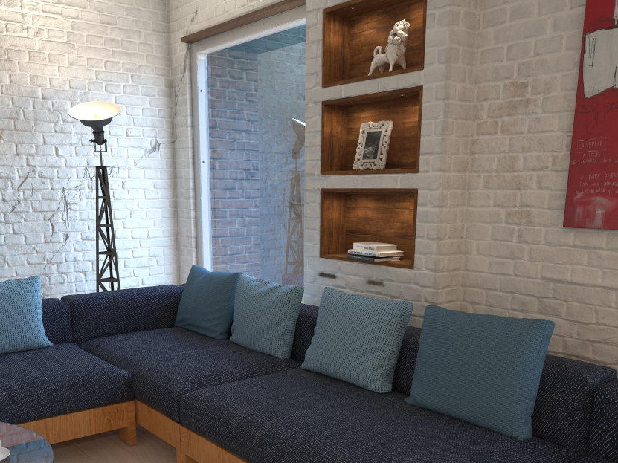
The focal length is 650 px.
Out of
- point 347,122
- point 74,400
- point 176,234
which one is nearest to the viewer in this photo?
point 74,400

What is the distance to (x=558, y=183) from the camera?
2.74 meters

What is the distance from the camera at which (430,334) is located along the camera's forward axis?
253 centimetres

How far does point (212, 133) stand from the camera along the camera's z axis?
493cm

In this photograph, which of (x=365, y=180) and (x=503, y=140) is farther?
(x=365, y=180)

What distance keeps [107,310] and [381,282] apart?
167cm

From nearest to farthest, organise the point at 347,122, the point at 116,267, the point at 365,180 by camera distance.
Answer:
the point at 365,180
the point at 347,122
the point at 116,267

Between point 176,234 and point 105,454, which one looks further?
point 176,234

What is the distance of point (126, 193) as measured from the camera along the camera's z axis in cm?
495

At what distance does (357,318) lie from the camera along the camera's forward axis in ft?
9.23

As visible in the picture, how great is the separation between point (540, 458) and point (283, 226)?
100 inches

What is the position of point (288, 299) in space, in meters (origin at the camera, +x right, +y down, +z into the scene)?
(-0.10, 0.34, 3.29)

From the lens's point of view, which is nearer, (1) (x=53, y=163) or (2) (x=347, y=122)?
(2) (x=347, y=122)

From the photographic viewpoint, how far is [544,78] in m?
2.79

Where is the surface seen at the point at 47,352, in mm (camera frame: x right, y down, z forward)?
(-1377, 629, 3323)

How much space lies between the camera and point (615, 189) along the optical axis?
253 cm

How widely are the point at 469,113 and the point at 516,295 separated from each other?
0.84 metres

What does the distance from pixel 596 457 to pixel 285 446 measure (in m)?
1.04

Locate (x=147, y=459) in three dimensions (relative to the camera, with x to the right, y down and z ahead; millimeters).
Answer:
(-771, 1078, 2940)

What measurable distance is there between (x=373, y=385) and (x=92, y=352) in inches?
67.2

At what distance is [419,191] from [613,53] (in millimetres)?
917

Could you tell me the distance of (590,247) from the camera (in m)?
2.63

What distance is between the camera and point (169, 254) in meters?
5.19
